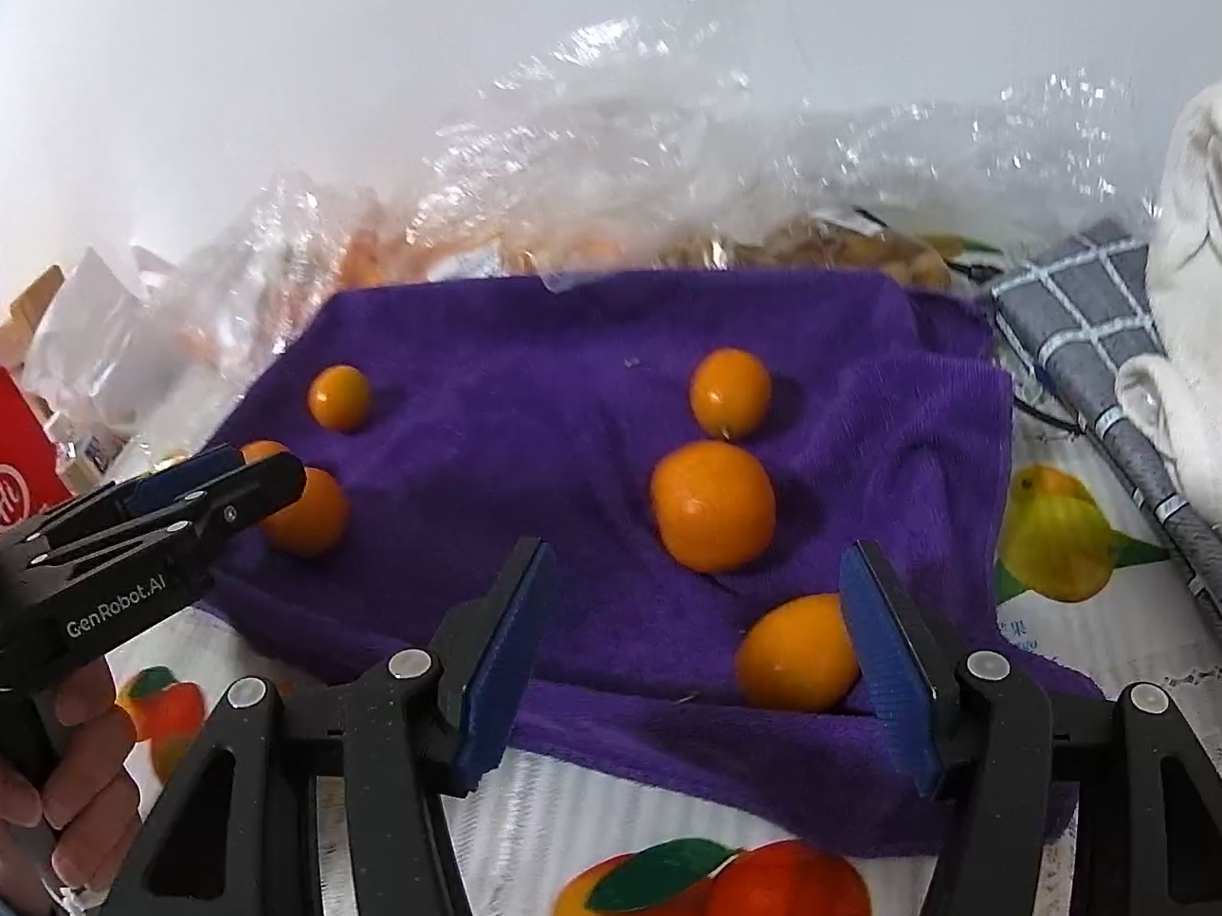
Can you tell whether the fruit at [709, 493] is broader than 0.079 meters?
no
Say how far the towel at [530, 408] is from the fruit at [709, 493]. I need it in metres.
0.124
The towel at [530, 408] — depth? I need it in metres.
0.262
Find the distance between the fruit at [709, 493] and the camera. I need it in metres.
0.170
